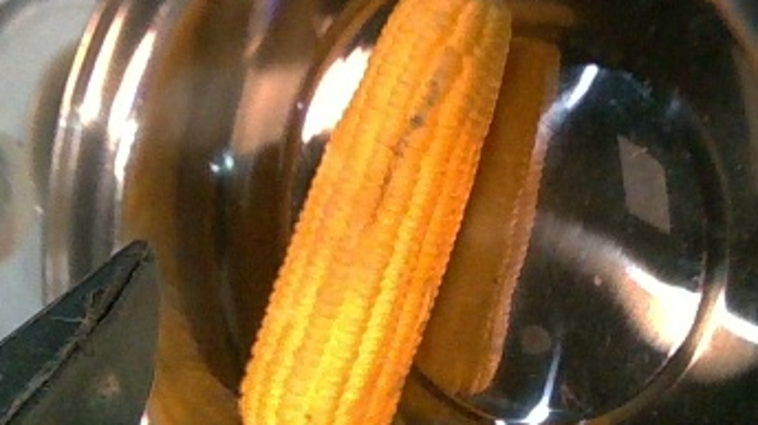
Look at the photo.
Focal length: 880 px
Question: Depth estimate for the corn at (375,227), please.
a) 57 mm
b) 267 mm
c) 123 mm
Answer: b)

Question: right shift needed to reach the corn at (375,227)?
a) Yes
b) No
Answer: b)

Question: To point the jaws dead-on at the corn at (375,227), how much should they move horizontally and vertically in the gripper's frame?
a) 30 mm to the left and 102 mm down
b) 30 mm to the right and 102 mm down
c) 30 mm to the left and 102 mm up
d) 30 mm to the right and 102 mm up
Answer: a)

